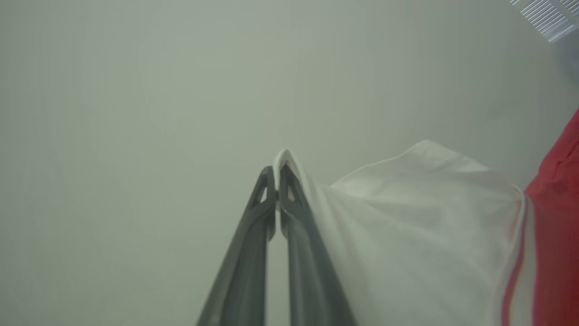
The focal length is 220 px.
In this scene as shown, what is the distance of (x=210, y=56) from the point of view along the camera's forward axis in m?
0.429

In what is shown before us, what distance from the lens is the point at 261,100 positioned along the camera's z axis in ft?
1.412

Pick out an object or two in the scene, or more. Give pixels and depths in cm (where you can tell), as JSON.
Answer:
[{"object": "plain pale wall", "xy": [135, 91], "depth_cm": 41.9}, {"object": "white sleeve", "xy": [420, 217]}]

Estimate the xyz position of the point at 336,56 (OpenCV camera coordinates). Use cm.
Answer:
(9.1, -19.5, 44.0)

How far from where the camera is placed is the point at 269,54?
43.6 centimetres

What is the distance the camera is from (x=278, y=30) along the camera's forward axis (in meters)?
0.443

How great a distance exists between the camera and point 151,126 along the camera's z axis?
0.420 m

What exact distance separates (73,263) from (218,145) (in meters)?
0.346

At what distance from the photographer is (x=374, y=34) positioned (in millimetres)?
438

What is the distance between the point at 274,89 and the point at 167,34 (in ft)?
0.775

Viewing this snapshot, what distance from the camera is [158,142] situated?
0.422m

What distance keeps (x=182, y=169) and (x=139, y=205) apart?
100 millimetres

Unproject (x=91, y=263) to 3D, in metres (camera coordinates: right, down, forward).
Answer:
(-0.365, 0.200, 0.392)

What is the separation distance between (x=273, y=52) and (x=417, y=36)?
0.930 ft

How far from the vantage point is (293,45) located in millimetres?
439
